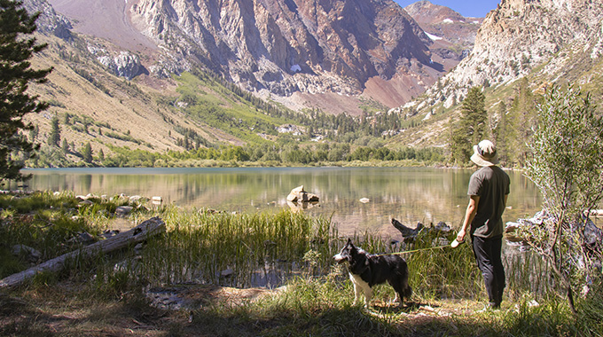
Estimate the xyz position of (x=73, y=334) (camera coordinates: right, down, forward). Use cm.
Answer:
(-264, 192, 384)

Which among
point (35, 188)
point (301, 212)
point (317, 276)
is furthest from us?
point (35, 188)

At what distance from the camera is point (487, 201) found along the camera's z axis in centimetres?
523

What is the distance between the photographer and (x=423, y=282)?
703 centimetres

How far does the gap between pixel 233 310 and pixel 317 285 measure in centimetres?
161

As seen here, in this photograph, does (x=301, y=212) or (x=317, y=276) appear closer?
(x=317, y=276)

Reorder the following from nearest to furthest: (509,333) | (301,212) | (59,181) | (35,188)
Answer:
(509,333) → (301,212) → (35,188) → (59,181)

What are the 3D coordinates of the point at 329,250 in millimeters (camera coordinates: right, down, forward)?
(799, 2346, 9477)

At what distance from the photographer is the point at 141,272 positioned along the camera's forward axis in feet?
22.0

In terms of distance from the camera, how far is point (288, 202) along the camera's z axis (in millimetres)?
25375

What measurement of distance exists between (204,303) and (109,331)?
168cm

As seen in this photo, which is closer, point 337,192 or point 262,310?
point 262,310

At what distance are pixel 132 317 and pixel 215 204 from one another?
63.0 ft

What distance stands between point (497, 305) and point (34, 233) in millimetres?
11652

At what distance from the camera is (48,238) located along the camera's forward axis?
9.04 metres

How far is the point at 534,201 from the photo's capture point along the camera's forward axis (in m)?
23.7

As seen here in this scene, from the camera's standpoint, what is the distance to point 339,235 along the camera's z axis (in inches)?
503

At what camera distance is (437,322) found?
4.73 meters

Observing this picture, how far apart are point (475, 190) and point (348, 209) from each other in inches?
630

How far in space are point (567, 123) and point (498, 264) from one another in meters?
2.38

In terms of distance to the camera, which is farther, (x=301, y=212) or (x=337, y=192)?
(x=337, y=192)

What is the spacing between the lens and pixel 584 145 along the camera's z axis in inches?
178

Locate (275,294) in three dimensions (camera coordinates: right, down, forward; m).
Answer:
(-0.46, 2.22, 5.82)
